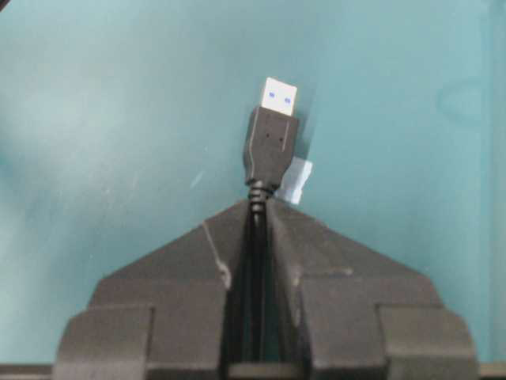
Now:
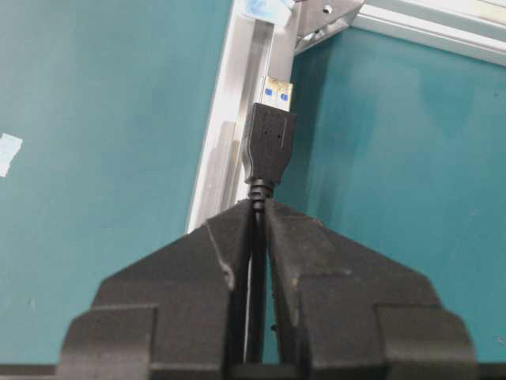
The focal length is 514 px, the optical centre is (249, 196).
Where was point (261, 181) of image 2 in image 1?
moved
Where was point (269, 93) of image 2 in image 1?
moved
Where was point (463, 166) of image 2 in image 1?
out of view
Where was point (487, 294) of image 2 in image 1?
out of view
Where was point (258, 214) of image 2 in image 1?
moved
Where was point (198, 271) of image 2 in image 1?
on the gripper
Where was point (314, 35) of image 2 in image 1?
out of view
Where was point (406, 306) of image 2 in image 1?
on the gripper
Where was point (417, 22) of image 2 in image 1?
out of view
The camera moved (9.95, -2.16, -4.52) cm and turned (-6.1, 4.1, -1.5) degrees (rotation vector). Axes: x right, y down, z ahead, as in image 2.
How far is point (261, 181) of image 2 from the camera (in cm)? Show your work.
In image 1: it moved, so can't triangulate
Estimated depth ≈ 14.8 cm
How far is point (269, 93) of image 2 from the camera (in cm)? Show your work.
In image 1: it moved, so can't triangulate
Estimated depth ≈ 16.0 cm
